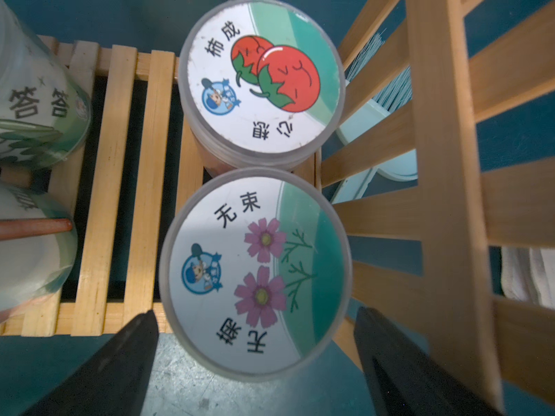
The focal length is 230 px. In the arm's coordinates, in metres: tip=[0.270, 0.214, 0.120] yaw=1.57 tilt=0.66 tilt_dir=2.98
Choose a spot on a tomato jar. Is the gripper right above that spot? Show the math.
Tomato jar: pixel (260, 77)
Where the gripper would land: (254, 328)
Error right in the picture ≈ 0.002 m
Error up in the picture ≈ 0.107 m
Picture right, in the arm's axes = (cos(yaw), sin(yaw)) = (cos(1.57), sin(1.57)) = (0.001, 1.000)
Picture up, in the arm's axes = (-sin(yaw), cos(yaw)) = (-1.000, 0.001)
Move = error right · picture right + error up · picture up = 0.002 · (0.001, 1.000) + 0.107 · (-1.000, 0.001) = (-0.107, 0.002) m
New position = tip + move = (0.270, 0.214) + (-0.107, 0.002) = (0.163, 0.216) m
Length of the move = √((-0.107)² + 0.002²) = 0.107 m
Lined up (within 0.02 m)? 0.107 ≥ 0.02, so no
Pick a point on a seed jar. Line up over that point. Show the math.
Seed jar: pixel (255, 274)
Where the gripper would land: (254, 328)
Error right in the picture ≈ 0.000 m
Error up in the picture ≈ 0.020 m
Picture right, in the arm's axes = (cos(yaw), sin(yaw)) = (cos(1.57), sin(1.57)) = (0.001, 1.000)
Picture up, in the arm's axes = (-sin(yaw), cos(yaw)) = (-1.000, 0.001)
Move = error right · picture right + error up · picture up = 0.000 · (0.001, 1.000) + 0.020 · (-1.000, 0.001) = (-0.020, 0.000) m
New position = tip + move = (0.270, 0.214) + (-0.020, 0.000) = (0.250, 0.214) m
Length of the move = √((-0.020)² + 0.000²) = 0.02000 m
Lined up already (within 0.02 m)? 0.02000 ≥ 0.02, so no
